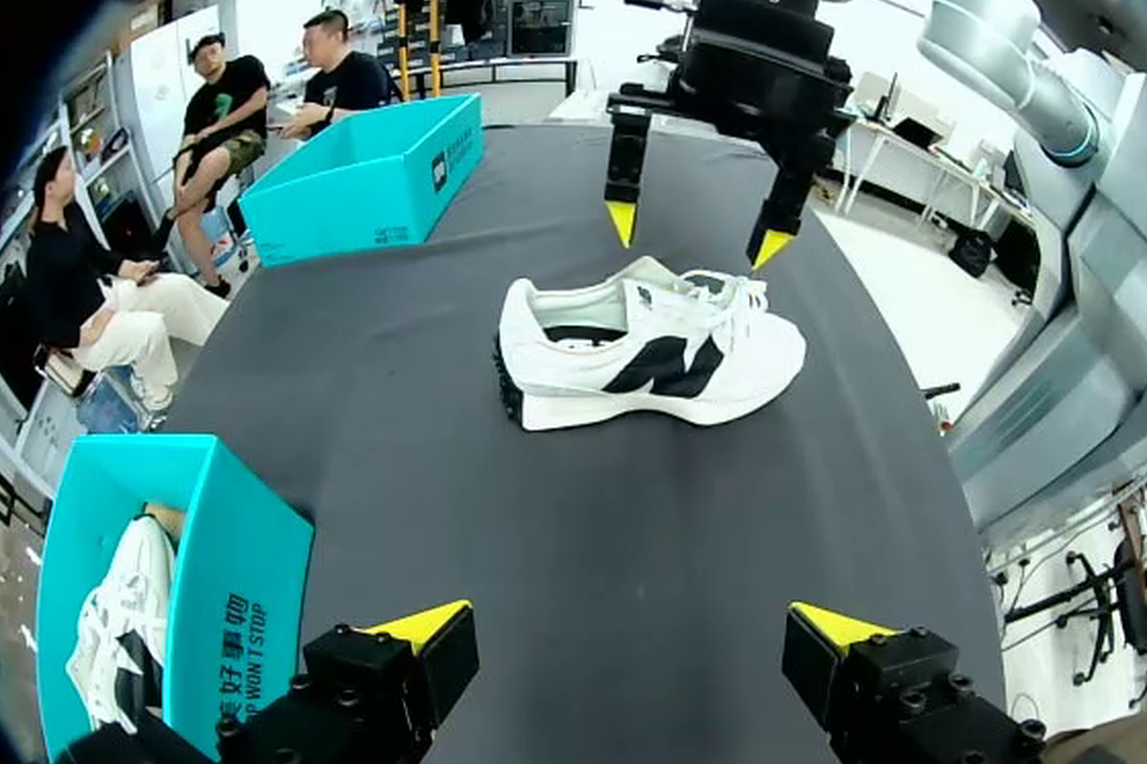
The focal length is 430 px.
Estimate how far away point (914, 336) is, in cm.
181.1
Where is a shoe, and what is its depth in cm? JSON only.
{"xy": [652, 338], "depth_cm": 31.6}
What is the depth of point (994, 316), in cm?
226.3
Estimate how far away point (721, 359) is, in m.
0.358
